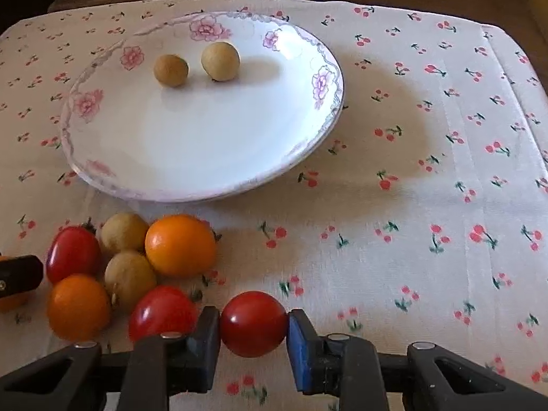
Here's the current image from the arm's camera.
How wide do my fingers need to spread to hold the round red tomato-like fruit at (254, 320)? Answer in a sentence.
I'd say 2.4 centimeters.
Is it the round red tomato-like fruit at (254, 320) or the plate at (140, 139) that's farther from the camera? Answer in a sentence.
The plate is the more distant one.
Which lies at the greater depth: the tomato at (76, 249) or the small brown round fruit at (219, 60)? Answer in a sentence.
The small brown round fruit is deeper.
